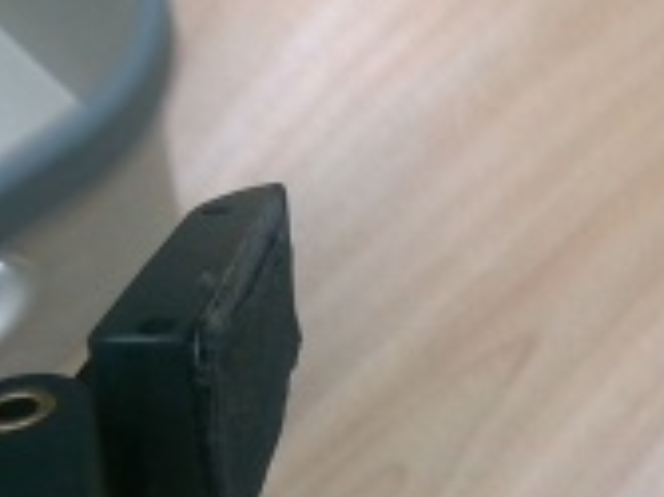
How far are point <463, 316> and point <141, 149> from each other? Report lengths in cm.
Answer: 10.0 centimetres
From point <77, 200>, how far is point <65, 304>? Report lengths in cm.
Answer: 4.6 centimetres
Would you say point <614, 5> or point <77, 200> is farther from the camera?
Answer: point <614, 5>
